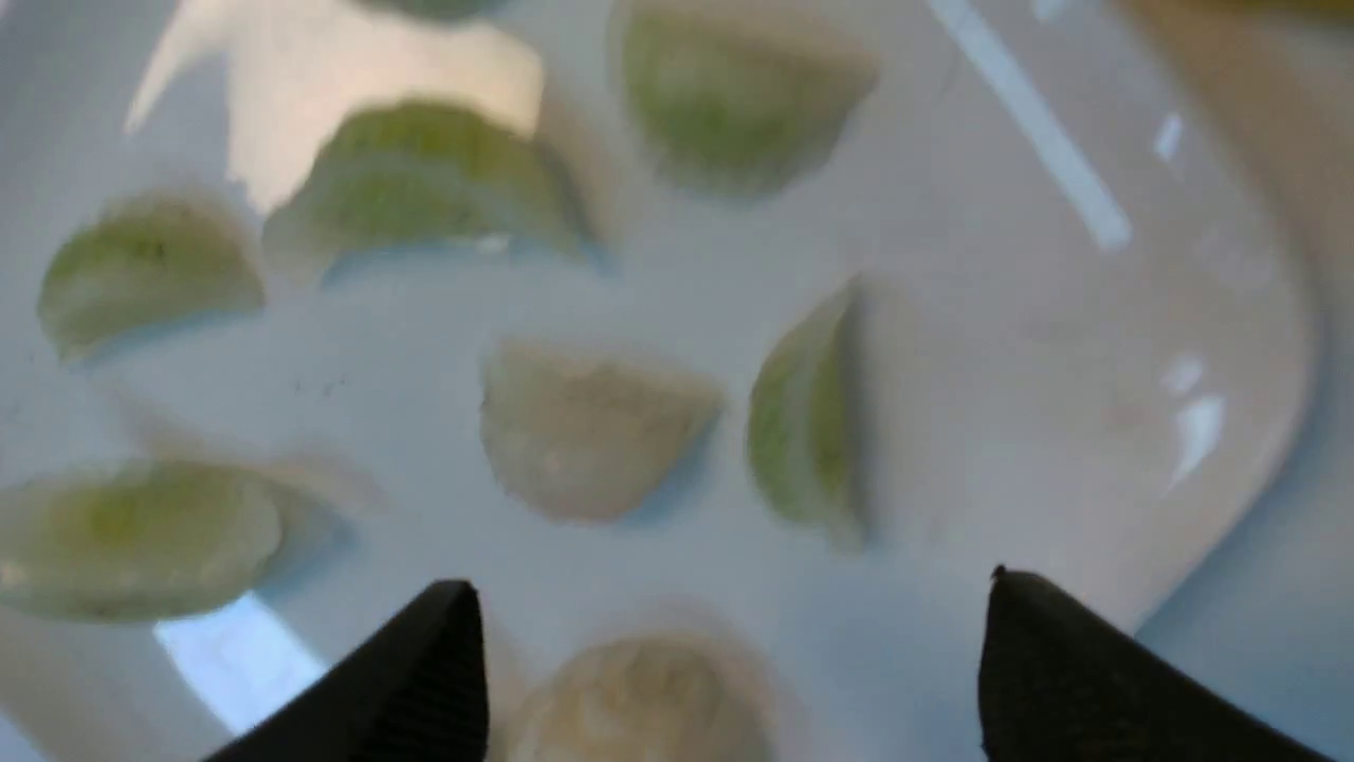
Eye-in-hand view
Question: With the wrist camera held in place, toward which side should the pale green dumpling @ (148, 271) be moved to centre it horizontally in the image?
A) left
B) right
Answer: B

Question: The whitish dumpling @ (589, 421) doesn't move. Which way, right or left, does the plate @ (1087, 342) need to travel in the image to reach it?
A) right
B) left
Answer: B

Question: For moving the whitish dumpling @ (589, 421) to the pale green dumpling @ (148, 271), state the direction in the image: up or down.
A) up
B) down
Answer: A

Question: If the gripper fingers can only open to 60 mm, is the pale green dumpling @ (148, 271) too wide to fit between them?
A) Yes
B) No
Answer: B

